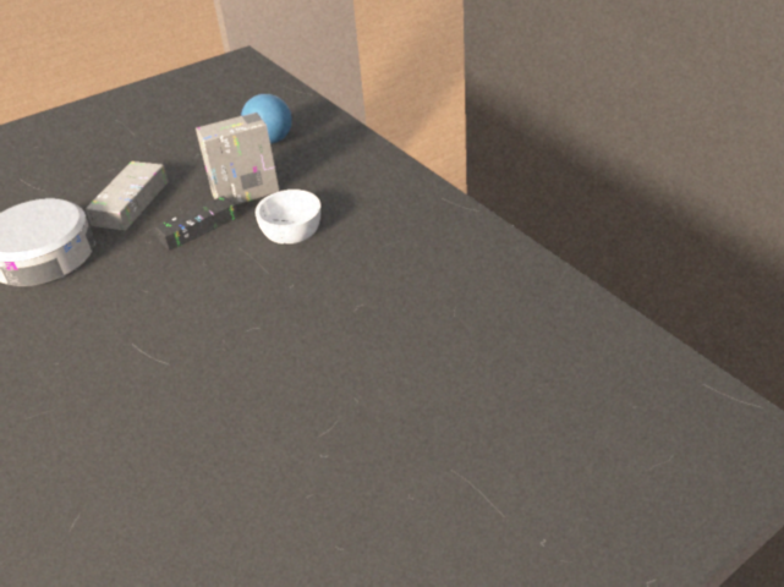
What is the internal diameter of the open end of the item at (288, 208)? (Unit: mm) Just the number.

51

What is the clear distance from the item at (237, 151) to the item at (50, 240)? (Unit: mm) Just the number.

111

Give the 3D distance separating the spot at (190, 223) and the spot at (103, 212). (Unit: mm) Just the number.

83

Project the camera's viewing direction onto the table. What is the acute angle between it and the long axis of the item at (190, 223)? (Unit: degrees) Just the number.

54

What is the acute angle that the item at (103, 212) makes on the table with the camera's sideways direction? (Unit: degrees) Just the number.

74

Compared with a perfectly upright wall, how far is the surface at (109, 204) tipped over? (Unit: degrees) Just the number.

88

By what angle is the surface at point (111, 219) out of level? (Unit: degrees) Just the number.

90

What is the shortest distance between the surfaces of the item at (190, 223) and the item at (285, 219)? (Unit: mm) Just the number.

26

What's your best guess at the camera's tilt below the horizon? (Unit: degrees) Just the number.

41

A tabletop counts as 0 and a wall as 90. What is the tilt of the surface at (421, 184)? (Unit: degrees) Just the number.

0

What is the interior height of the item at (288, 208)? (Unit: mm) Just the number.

16

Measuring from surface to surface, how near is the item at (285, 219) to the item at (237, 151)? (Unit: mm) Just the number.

32

